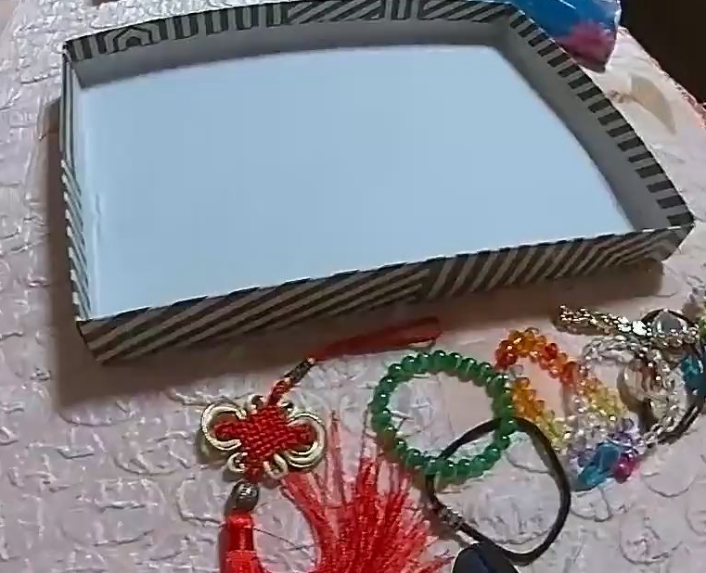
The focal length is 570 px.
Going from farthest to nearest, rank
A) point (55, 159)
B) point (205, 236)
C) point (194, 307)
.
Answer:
point (55, 159), point (205, 236), point (194, 307)

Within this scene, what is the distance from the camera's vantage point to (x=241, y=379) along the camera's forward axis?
0.776 ft

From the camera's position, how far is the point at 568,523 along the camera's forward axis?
0.22 m

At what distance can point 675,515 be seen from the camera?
232 millimetres

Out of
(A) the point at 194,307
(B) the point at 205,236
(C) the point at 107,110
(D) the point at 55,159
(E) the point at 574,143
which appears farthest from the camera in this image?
(E) the point at 574,143

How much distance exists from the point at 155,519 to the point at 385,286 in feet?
0.44

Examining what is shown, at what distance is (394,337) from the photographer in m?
0.26

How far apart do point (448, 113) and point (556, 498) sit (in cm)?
23.8

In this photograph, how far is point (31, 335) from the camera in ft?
0.77

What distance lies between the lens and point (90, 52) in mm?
325

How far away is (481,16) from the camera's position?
40.5cm

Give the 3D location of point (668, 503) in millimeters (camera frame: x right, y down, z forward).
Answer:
(160, 93, 235)

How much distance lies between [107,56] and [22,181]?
107mm

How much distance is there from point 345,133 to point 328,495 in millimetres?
207

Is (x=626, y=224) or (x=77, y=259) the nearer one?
(x=77, y=259)

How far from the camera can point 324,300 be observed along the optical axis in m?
0.24

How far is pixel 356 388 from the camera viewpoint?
24.2cm

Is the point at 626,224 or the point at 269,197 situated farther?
the point at 626,224

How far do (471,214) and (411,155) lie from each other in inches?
1.99

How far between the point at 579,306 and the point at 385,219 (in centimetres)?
11.2

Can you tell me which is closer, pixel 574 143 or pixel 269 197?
pixel 269 197

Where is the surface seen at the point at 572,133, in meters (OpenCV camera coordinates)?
(0.157, -0.110, 0.372)

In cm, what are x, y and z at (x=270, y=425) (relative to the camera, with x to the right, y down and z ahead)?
(-3.3, 5.5, 22.3)
